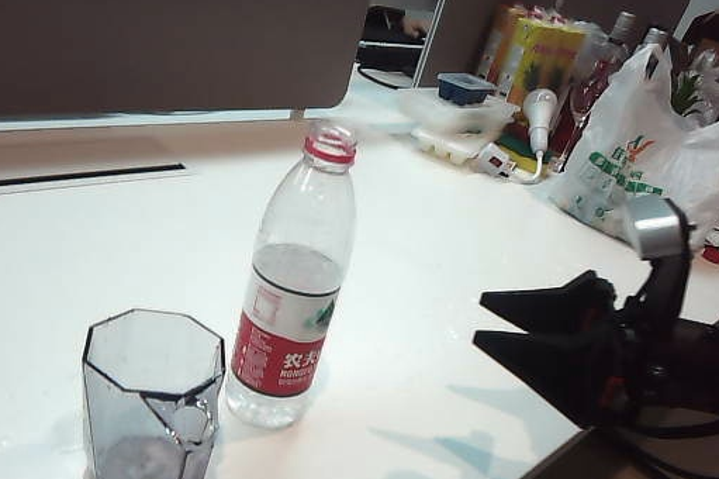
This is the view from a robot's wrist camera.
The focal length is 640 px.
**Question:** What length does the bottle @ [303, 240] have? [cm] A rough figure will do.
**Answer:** ~22 centimetres

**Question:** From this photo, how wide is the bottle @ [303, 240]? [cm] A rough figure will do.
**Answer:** ~6 centimetres

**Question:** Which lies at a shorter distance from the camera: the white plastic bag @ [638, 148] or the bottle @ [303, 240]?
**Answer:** the bottle

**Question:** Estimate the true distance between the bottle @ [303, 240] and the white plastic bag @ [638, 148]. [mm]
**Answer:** ~809 millimetres

